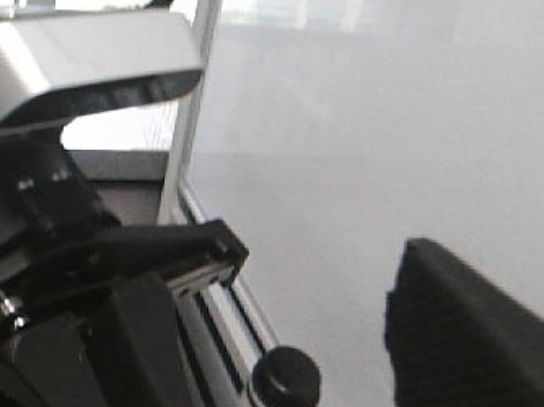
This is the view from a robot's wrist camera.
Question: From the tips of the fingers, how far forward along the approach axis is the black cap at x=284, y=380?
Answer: Roughly 2.8 centimetres.

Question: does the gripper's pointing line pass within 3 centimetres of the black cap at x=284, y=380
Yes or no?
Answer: No.

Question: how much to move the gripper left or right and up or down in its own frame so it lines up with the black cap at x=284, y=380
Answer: Right by 2.0 centimetres, down by 3.8 centimetres.

